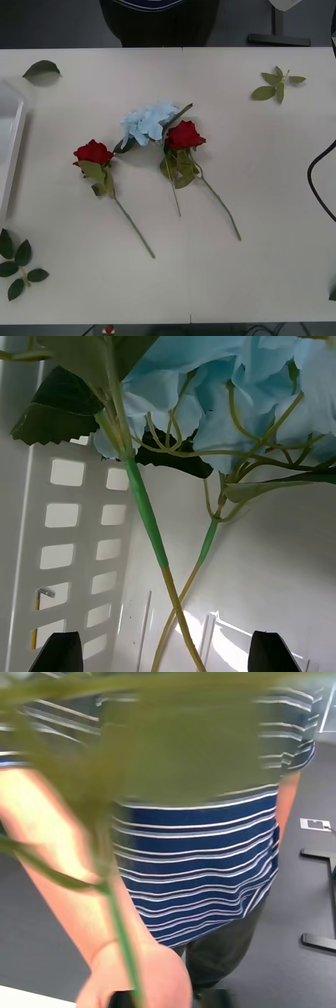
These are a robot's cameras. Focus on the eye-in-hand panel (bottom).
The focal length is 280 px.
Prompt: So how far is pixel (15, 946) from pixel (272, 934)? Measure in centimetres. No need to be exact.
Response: 134 cm or so.

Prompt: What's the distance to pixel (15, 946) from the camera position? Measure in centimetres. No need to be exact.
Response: It's about 140 cm away.

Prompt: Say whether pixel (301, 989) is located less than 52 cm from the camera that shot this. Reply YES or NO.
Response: NO

